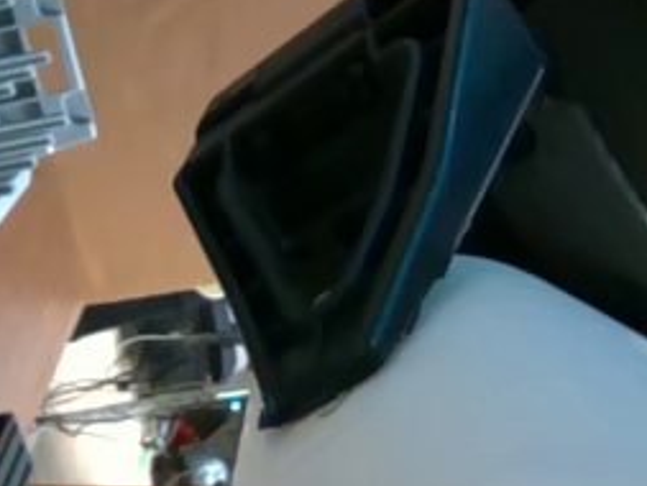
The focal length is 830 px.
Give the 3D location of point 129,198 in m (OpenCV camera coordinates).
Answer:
(-0.223, -0.051, 0.936)

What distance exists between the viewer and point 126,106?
899 millimetres

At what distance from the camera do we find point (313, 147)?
14.2 centimetres

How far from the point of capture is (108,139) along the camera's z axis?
90.8 centimetres

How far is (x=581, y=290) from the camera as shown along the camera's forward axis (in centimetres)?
17.3

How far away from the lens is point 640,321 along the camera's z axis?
17.3 centimetres

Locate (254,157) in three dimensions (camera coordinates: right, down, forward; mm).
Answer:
(-12, -15, 146)

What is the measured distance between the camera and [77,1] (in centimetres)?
85.6

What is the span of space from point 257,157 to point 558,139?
0.06 meters

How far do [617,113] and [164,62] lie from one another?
735 mm

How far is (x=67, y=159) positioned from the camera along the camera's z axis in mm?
914

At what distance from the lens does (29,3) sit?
68.8 centimetres

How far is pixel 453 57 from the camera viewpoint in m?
0.13

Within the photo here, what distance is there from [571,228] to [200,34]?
75.8cm

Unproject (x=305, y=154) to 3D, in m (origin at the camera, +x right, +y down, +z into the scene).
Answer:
(-0.004, -0.015, 0.143)
